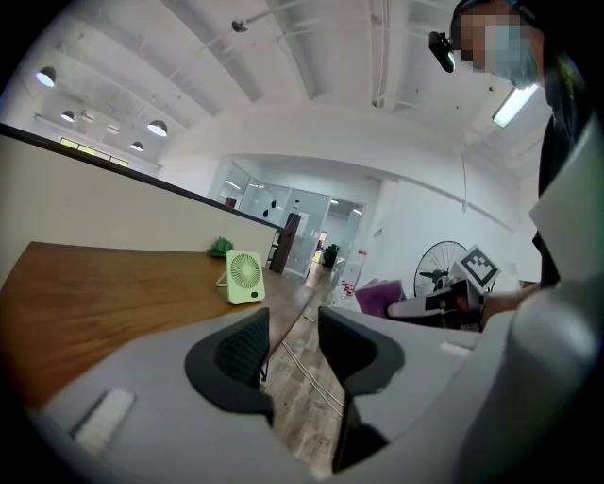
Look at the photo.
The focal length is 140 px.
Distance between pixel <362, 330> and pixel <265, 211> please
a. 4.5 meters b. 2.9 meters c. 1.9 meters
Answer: a
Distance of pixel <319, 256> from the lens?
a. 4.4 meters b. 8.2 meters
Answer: a
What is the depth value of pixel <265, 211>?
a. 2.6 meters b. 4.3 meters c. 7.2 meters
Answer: b
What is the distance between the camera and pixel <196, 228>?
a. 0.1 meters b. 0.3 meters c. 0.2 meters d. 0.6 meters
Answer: d
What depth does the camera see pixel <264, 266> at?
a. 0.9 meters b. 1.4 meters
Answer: b
